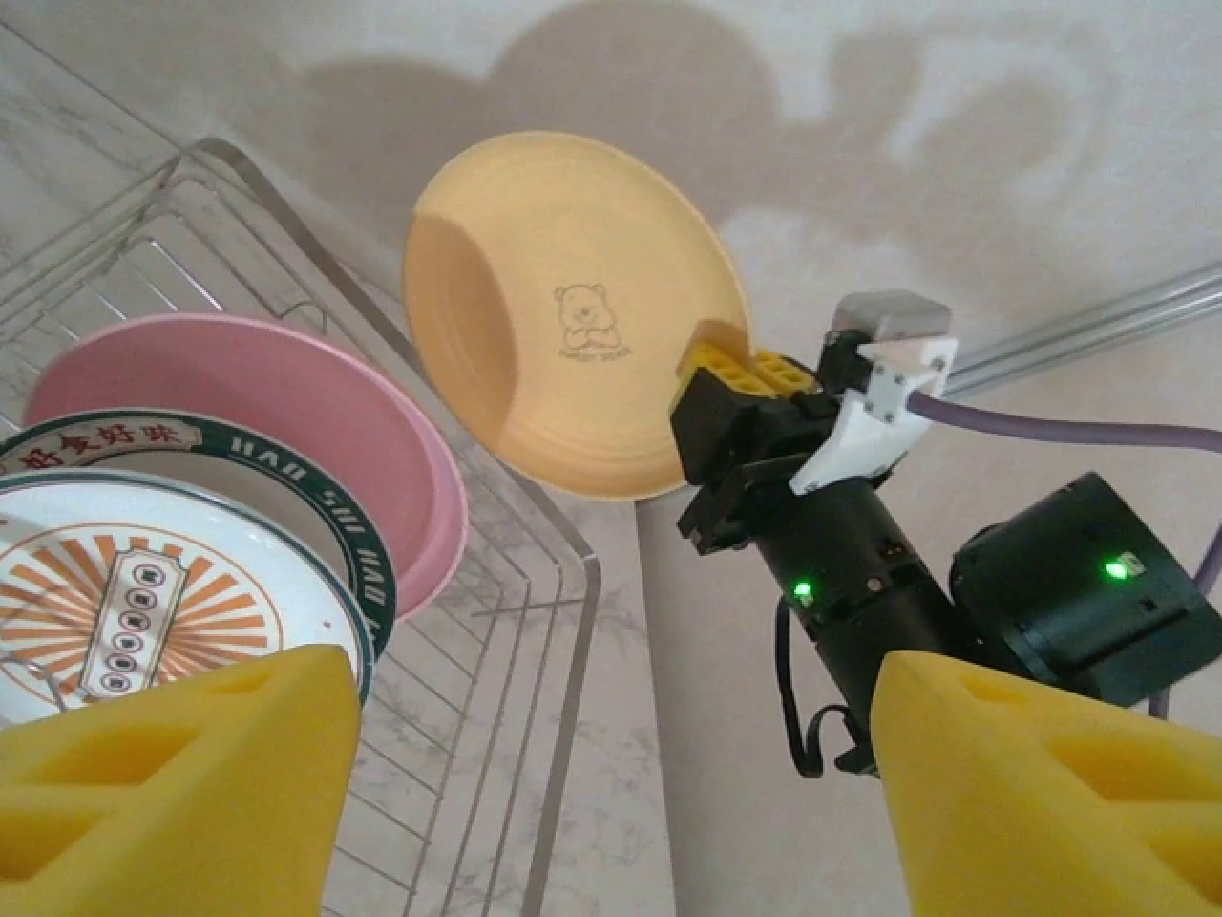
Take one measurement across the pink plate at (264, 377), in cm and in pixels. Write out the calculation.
Physical size ~ 17.6 cm
Edge pixels: (90, 338), (465, 532)
Size in the image = sqrt((465 - 90)**2 + (532 - 338)**2) = 422 px
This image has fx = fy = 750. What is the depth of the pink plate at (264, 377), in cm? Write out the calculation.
Depth = focal length * physical size / size in the image = 750 * 17.6 / 422 = 31.3 cm
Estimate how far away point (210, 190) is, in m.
0.52
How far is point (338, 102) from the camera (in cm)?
49.6
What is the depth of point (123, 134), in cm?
48.3
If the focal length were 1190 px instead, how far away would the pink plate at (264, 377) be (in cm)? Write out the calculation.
Depth = focal length * physical size / size in the image = 1190 * 17.6 / 422 = 49.6 cm
